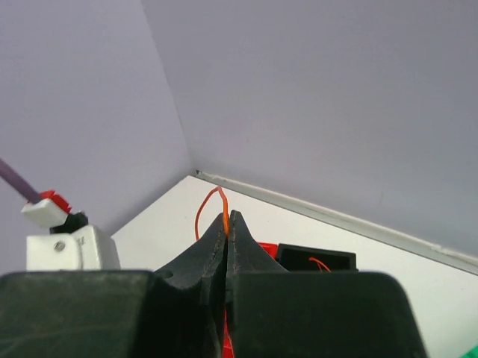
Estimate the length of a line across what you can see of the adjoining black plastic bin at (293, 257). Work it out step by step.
Actual span ≈ 11.6 cm
Edges: (276, 256), (356, 266)
Span in pixels = sqrt((356 - 276)^2 + (266 - 256)^2) = 81 px
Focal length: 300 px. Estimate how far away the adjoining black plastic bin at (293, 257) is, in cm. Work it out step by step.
Distance = focal length * actual span / span in pixels = 300 * 11.6 / 81 = 43.0 cm
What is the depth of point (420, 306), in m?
0.44
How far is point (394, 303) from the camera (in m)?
0.03
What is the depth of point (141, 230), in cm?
67.6
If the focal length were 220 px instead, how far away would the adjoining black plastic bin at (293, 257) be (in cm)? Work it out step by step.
Distance = focal length * actual span / span in pixels = 220 * 11.6 / 81 = 31.5 cm
